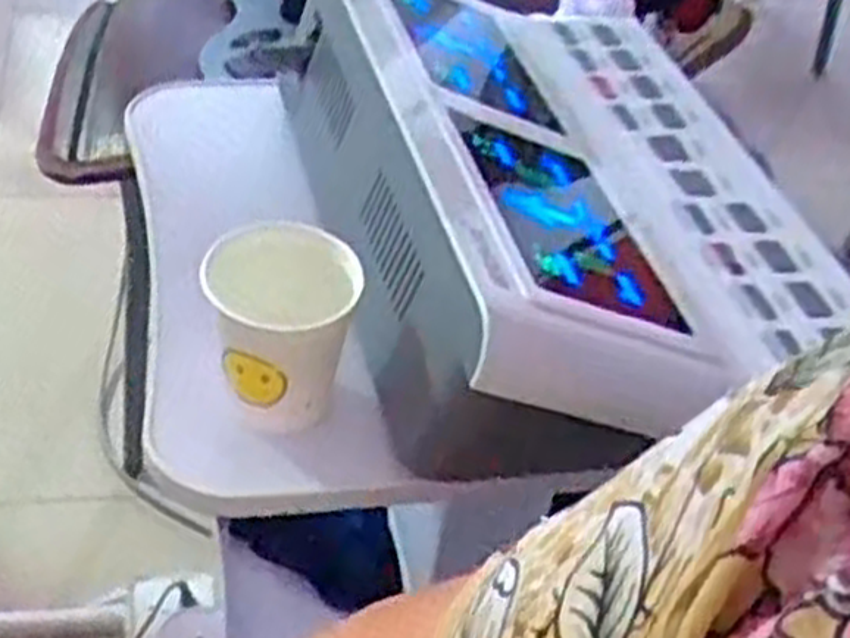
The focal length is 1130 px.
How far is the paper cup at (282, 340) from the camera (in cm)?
49.7
